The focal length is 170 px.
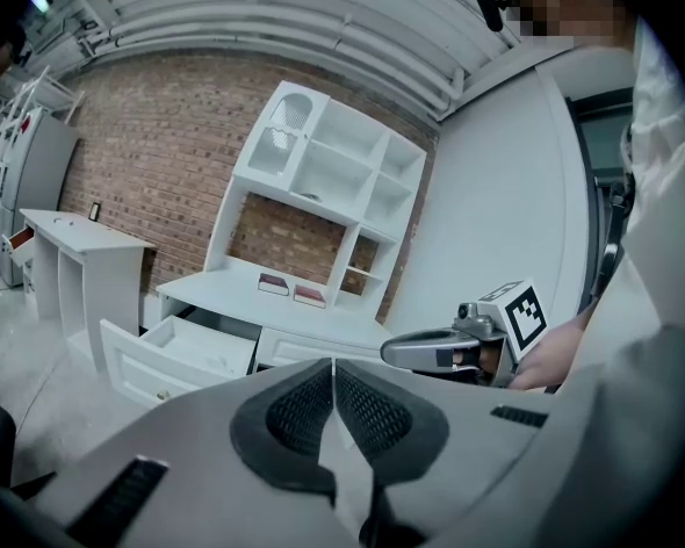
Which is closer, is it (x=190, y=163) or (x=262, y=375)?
(x=262, y=375)

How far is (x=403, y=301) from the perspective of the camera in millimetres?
1357

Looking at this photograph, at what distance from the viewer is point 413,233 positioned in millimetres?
1430

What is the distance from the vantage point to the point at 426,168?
1383 millimetres

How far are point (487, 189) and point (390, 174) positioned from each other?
0.68m

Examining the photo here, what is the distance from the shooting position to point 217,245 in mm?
809

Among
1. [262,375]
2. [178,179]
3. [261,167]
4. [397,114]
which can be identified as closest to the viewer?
[262,375]

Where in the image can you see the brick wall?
(160, 139)

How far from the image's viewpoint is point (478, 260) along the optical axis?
901 millimetres

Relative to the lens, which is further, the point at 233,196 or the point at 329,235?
the point at 329,235

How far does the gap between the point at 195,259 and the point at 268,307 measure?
0.79 metres

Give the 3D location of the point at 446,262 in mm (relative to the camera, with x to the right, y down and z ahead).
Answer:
(707, -74, 1107)

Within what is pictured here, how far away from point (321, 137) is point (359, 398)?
136.5 centimetres

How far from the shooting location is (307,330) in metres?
0.61

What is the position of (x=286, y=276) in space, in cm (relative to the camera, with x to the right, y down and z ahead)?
(-37.7, 2.0, 113.7)

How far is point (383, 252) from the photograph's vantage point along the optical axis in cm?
116.3

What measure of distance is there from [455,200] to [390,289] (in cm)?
86.3

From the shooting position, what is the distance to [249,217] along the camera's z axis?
3.397 ft
